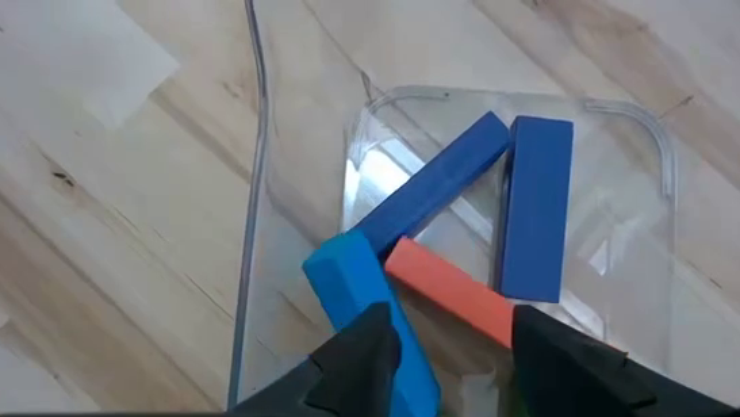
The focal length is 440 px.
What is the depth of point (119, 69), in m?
0.20
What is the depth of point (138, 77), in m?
0.20
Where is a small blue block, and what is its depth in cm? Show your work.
Position in the image: (540, 156)
Endpoints: (504, 206), (566, 212)
Apparent size = √((566 - 504)² + (212 - 206)²) = 62 px
Real size ≈ 2.5 cm
Depth = focal length · real size / apparent size = 440 · 2.5 / 62 = 17.7 cm
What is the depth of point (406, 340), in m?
0.16
